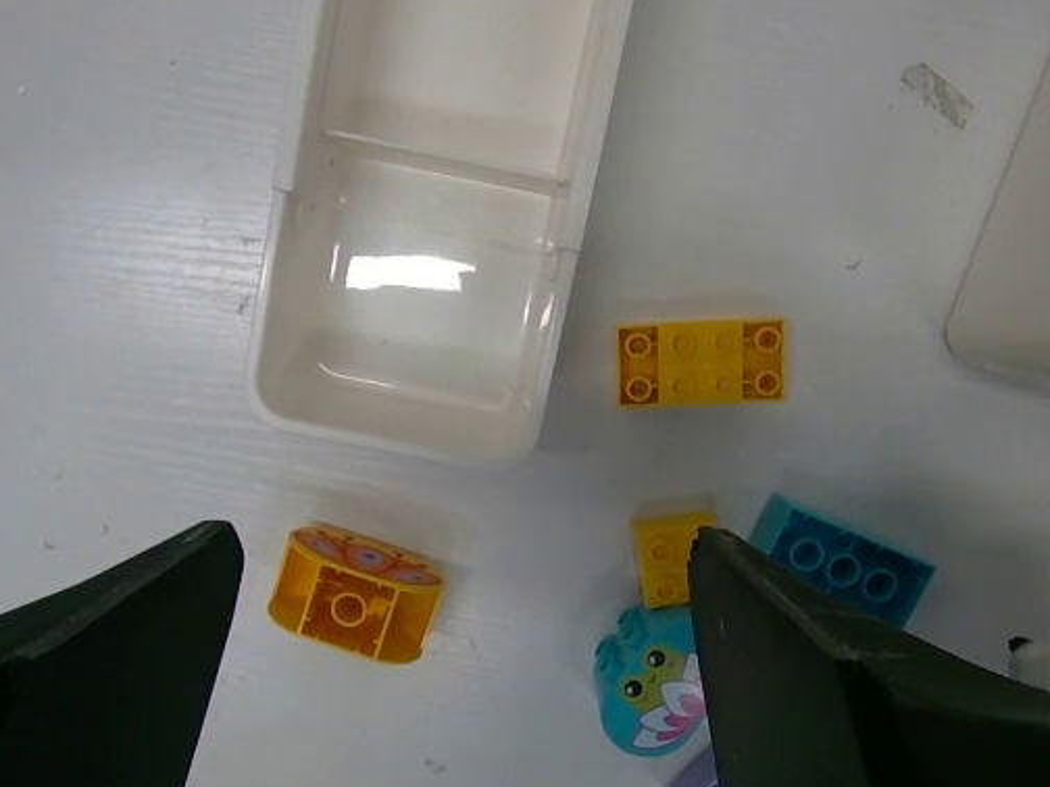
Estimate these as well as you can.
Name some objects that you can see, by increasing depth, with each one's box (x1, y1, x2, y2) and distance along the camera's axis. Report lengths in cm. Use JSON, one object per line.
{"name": "yellow toy block", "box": [619, 319, 785, 408], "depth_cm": 30.2}
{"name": "yellow toy block", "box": [269, 525, 444, 664], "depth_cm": 30.2}
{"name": "blue toy figure", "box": [594, 606, 706, 758], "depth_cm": 31.3}
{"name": "yellow toy block", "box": [631, 512, 717, 608], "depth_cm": 31.4}
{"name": "teal toy block", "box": [750, 496, 935, 627], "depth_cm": 31.8}

